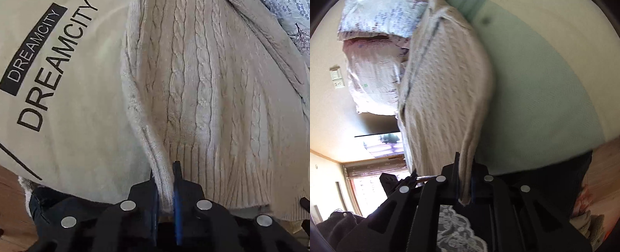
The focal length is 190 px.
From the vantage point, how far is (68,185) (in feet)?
0.314

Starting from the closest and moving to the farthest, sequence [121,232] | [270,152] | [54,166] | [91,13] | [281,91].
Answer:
[121,232] → [54,166] → [91,13] → [270,152] → [281,91]

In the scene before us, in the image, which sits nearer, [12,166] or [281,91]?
[12,166]

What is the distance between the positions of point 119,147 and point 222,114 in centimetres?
9.0

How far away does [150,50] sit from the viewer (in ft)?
0.434

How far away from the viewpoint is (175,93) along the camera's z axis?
0.137 meters

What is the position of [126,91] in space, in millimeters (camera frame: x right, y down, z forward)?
(-17, -21, 113)

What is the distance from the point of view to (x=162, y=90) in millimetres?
133

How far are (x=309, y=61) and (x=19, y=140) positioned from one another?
694 mm

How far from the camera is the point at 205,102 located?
0.480ft

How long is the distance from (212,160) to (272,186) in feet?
0.412

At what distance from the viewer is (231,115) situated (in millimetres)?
166

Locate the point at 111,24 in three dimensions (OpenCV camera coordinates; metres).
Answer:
(-0.033, -0.074, 0.125)

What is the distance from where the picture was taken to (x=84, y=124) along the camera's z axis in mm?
106

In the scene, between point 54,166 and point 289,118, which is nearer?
point 54,166

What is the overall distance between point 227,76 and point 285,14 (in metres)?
0.396

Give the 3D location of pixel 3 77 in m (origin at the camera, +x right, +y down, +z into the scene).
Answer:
(-0.087, -0.026, 0.082)

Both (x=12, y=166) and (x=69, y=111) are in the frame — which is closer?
(x=12, y=166)

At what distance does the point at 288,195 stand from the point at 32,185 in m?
0.323

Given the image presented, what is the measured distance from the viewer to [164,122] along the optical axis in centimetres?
12.9

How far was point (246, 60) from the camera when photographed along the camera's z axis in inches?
8.25

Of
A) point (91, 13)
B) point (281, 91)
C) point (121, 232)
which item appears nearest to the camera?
point (121, 232)

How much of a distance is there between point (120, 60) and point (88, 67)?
22 mm
